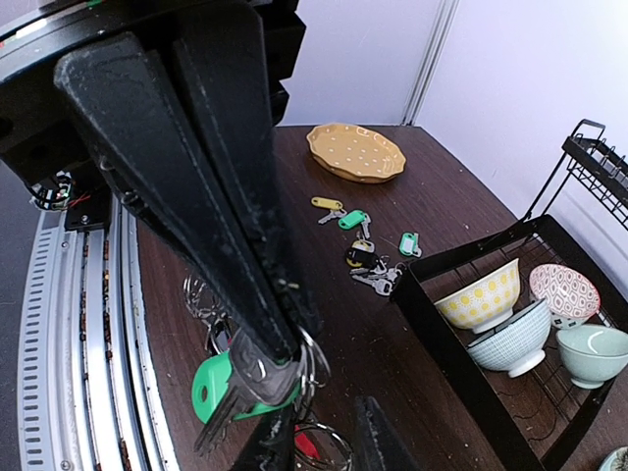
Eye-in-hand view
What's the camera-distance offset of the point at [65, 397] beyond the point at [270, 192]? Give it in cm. by 16.6 centimetres
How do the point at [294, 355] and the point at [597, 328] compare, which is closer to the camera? The point at [294, 355] is nearer.
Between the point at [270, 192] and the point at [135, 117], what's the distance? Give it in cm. I get 3.1 centimetres.
